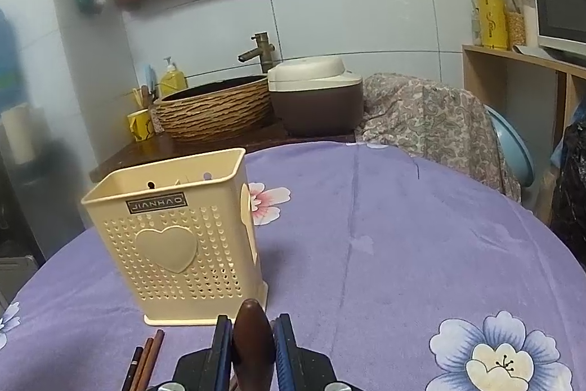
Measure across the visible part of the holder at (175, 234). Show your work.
Real span ≈ 16.6 cm
Edge pixels: (161, 162), (187, 324)
Apparent span = √((187 − 161)² + (324 − 162)²) = 164 px
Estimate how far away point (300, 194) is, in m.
0.538
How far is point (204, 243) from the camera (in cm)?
28.4
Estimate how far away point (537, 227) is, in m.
0.341
